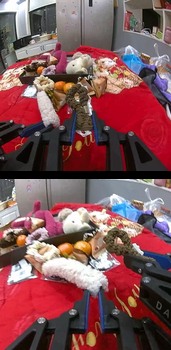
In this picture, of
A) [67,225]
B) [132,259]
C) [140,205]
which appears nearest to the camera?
[132,259]

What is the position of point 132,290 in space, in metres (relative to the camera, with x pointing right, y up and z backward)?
(0.083, -0.046, -0.164)

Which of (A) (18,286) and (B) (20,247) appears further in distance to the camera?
(B) (20,247)

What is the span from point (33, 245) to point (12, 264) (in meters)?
0.10

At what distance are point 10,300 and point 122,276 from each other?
0.760 feet

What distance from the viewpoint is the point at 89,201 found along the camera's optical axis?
1.20 metres

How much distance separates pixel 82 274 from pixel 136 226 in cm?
32.9

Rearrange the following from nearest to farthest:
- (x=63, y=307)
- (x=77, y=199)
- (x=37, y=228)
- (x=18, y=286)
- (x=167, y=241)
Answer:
(x=63, y=307) → (x=18, y=286) → (x=37, y=228) → (x=167, y=241) → (x=77, y=199)

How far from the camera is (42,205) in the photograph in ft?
3.35

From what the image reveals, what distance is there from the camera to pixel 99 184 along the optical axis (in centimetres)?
89.9

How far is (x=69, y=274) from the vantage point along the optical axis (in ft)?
0.46

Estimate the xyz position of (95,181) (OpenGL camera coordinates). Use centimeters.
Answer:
(9.8, 100.3, -91.6)

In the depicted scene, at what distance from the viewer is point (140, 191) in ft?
1.73

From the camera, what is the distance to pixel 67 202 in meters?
1.13

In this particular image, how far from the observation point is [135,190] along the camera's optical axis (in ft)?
1.87

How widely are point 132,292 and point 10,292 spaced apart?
0.24m

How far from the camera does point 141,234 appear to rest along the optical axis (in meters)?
0.32

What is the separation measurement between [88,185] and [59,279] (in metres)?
1.41

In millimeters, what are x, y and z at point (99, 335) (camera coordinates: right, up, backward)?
(17, -100, -116)

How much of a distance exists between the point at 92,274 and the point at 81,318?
6.6 cm

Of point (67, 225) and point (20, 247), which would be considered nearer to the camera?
point (20, 247)

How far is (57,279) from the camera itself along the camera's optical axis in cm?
19.0
